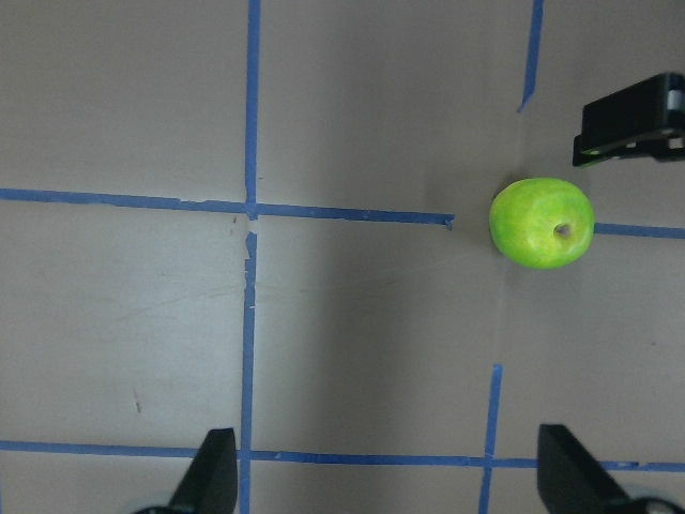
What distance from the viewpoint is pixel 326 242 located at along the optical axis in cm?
45.3

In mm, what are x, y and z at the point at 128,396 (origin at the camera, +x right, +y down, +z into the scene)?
(-204, 130, 468)

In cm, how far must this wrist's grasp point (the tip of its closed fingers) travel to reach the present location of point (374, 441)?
34.7

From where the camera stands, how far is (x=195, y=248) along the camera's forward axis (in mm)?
448

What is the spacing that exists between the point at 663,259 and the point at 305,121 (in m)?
0.358

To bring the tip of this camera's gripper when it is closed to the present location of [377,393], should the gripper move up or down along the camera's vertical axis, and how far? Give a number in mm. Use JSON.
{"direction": "down", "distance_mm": 72}

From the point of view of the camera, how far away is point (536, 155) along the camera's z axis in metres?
0.449

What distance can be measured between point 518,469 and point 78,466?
43.1cm

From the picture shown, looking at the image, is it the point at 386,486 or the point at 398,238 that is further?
the point at 386,486

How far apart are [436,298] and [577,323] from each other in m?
0.140

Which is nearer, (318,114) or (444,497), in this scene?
(318,114)

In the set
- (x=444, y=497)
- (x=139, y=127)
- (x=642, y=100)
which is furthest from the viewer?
(x=444, y=497)

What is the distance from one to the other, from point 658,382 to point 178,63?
540 millimetres

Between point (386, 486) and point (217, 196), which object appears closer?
point (217, 196)

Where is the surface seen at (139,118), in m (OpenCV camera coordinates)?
(-0.178, -0.122, 0.429)

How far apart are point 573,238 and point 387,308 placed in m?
0.170

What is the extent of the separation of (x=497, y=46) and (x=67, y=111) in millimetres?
375

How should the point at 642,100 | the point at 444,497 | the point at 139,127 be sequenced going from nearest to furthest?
the point at 642,100 < the point at 139,127 < the point at 444,497

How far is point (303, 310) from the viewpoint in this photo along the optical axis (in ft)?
1.515

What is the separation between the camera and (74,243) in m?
0.443

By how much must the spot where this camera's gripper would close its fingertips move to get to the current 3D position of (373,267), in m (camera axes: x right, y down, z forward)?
(0.013, -0.050, 0.298)

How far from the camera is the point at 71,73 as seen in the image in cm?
42.0

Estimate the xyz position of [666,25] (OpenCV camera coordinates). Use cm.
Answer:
(28.3, -20.6, 43.5)

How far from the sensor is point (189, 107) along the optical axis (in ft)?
1.407

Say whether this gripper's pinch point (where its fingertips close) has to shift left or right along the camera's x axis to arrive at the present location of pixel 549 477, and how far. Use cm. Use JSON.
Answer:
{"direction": "right", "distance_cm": 4.4}

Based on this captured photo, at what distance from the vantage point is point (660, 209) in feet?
1.514

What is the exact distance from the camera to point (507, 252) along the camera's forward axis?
415 millimetres
